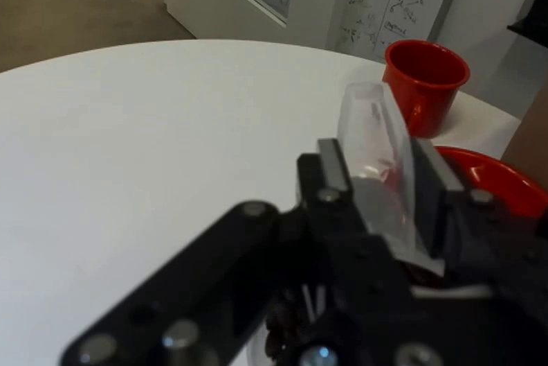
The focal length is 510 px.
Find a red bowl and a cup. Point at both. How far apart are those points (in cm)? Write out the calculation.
Red bowl: pixel (491, 177), depth ≈ 46.9 cm
Cup: pixel (427, 96), depth ≈ 50.7 cm
Offset in the image plane ≈ 9.1 cm
Depth offset = 50.7 - 46.9 = 3.8 cm
Distance = √(offset in the image plane² + depth offset²) = √(9.1² + 3.8²) = 9.9 cm
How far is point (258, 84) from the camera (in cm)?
62.1
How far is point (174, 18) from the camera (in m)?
2.123
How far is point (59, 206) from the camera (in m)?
0.452
